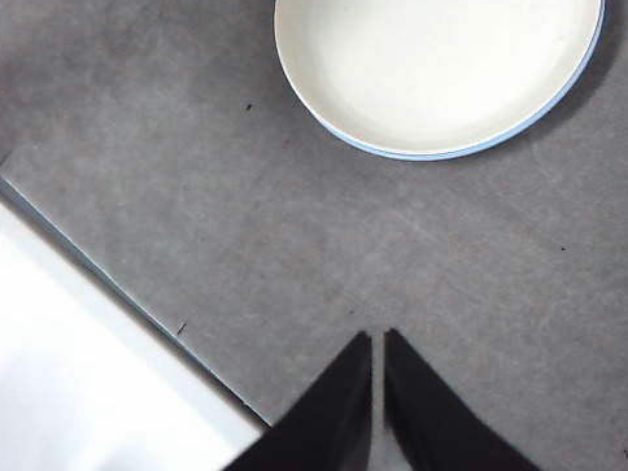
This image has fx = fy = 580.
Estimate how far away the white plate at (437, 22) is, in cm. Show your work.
Physical span ≈ 20.3 cm
Edges: (275, 29), (598, 29)
Span in pixels = 598 - 275 = 323 px
Distance from the camera = focal length * physical span / span in pixels = 580 * 20.3 / 323 = 36.5 cm
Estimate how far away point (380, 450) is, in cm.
32.1
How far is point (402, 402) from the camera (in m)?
0.092
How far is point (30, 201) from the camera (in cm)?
44.4
